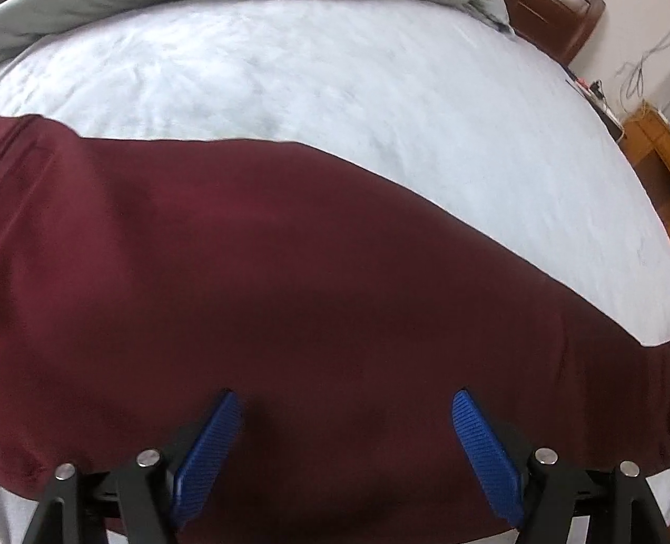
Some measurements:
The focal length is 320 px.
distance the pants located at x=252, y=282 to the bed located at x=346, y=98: 24 cm
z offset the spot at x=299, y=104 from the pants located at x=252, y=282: 12 cm
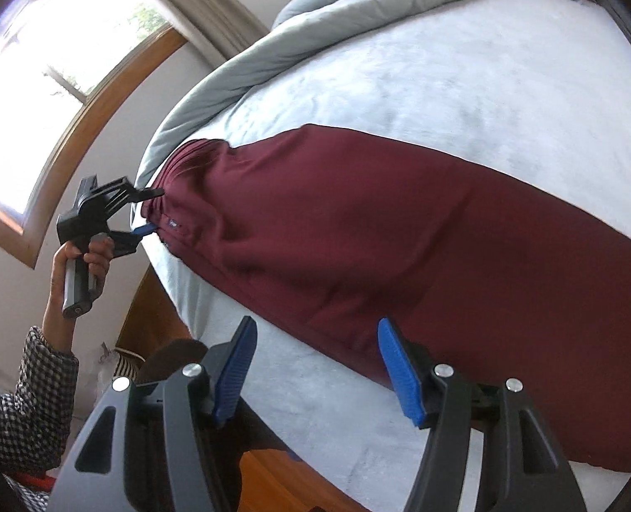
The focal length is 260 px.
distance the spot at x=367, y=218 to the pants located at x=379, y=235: 2 cm
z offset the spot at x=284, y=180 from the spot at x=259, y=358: 5 cm
